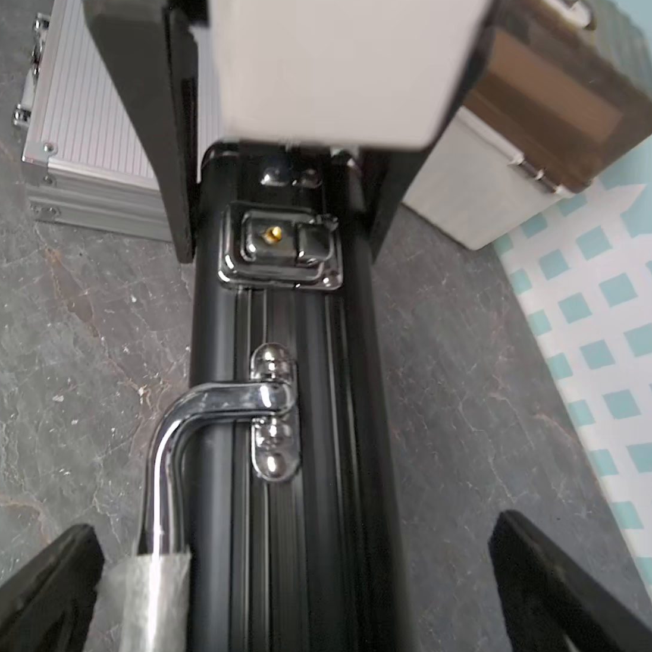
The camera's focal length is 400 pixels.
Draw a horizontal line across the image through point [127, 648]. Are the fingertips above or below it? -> above
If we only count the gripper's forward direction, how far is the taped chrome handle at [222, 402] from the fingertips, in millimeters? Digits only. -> 22
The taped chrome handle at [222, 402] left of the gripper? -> yes
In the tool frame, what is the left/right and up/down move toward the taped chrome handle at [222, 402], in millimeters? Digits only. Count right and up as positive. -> [-18, 25]
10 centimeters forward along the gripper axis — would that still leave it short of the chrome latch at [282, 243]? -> no
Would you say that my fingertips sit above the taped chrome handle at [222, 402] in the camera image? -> no
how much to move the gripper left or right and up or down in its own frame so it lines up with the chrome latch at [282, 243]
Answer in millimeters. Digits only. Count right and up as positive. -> [-3, 53]
